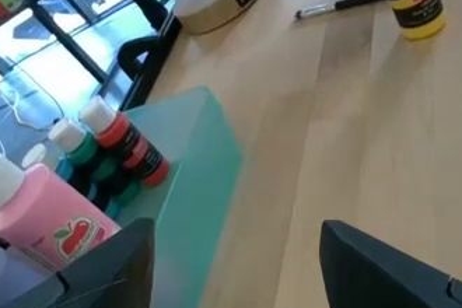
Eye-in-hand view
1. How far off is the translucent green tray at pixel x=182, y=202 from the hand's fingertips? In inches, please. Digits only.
8.1
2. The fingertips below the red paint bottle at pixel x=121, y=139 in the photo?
yes
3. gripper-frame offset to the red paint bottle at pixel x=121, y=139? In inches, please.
left 3.1 / down 2.6 / forward 11.6
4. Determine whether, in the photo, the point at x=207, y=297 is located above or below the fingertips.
below
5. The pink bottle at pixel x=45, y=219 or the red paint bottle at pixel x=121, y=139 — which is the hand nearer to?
pink bottle
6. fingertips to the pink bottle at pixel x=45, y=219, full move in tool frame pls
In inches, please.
left 3.8 / down 2.6 / forward 5.4
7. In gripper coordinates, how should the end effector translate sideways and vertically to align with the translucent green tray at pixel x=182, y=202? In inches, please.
left 0.7 / down 3.1
